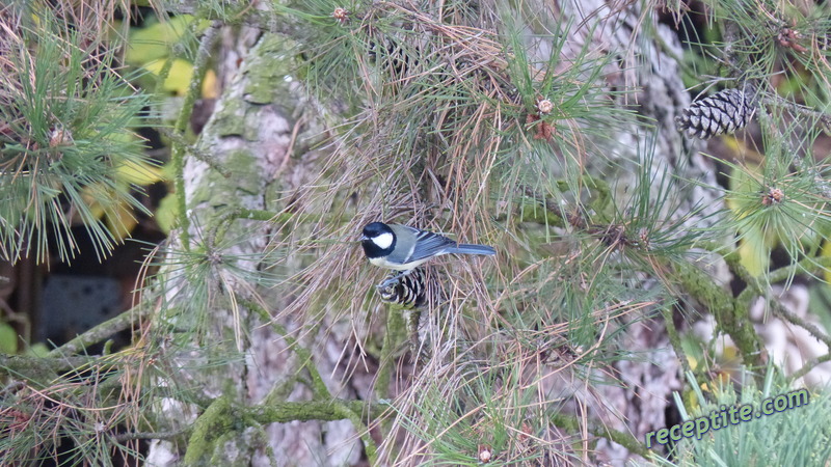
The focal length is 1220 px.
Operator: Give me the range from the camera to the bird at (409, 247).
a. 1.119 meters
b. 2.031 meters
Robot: a
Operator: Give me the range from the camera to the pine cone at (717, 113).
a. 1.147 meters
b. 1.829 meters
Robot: a
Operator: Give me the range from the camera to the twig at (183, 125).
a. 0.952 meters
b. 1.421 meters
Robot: b
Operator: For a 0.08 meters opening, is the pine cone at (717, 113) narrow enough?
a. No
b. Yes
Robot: b
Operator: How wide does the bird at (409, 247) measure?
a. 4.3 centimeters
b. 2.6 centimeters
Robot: a
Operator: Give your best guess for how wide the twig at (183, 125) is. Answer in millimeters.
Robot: 10 millimeters
